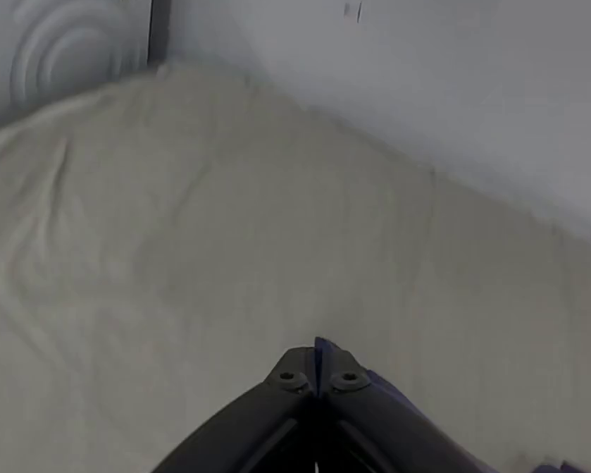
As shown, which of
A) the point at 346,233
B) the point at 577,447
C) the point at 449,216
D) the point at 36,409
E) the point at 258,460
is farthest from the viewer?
the point at 449,216

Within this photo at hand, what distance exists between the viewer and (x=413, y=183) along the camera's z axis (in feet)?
2.567

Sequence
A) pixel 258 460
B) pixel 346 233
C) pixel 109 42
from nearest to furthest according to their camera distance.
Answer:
1. pixel 258 460
2. pixel 346 233
3. pixel 109 42

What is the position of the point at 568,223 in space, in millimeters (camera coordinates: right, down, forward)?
(694, -10, 873)

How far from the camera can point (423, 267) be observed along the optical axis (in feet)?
1.982

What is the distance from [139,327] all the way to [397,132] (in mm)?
797

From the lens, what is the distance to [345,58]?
94.9cm

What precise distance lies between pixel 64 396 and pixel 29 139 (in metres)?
0.487

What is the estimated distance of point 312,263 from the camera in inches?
22.13

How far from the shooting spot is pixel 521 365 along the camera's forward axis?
1.605ft

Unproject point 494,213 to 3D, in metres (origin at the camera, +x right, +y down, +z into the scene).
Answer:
(0.414, -0.038, 0.771)

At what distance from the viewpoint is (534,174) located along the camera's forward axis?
2.816 feet

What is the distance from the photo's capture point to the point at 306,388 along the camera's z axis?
0.305ft

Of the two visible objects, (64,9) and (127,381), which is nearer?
(127,381)

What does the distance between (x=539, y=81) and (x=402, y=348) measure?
682mm

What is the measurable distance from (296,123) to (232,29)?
1.495 feet

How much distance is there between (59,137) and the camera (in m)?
0.639

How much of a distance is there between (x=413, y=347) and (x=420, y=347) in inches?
0.45

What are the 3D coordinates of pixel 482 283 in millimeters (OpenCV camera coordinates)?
(301, 83, 605)

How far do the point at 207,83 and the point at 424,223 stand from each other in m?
0.608

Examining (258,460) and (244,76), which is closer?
(258,460)

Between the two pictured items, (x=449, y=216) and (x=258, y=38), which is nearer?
(x=449, y=216)

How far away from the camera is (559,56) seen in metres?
0.686
